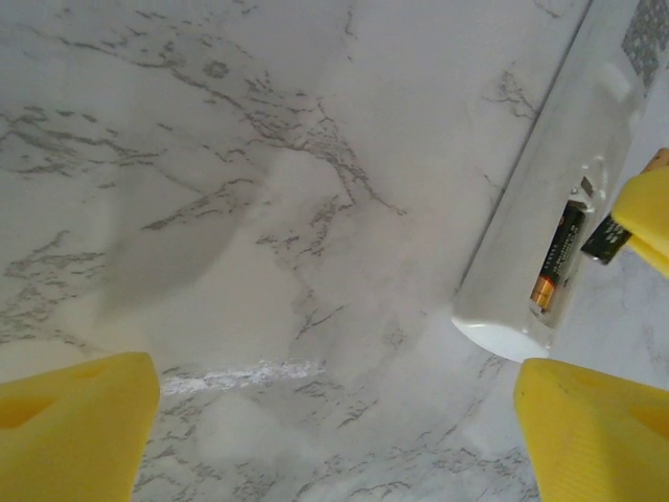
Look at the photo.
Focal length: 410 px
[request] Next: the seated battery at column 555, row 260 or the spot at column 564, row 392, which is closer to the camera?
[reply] the spot at column 564, row 392
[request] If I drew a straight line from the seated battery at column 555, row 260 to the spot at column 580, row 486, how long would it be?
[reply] 0.099 m
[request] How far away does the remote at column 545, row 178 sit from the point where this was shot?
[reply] 0.152 m
